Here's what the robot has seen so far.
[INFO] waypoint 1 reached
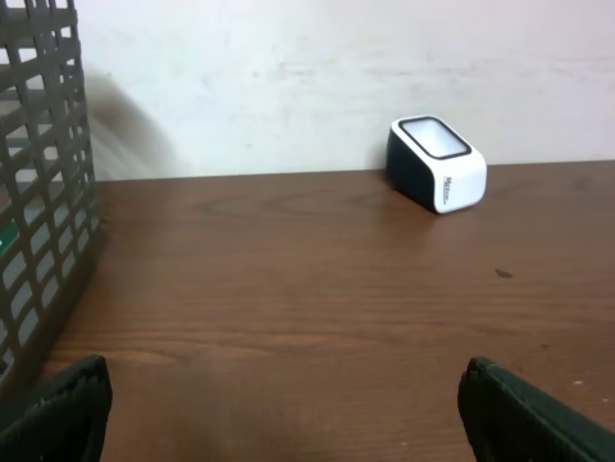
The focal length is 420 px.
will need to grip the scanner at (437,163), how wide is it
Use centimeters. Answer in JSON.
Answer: {"value_cm": 14.0}
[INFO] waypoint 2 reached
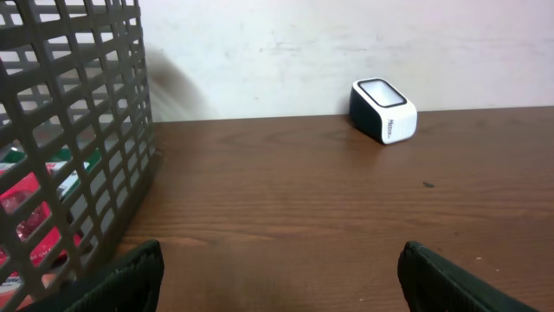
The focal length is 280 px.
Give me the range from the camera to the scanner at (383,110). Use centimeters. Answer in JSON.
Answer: {"value_cm": 49.2}
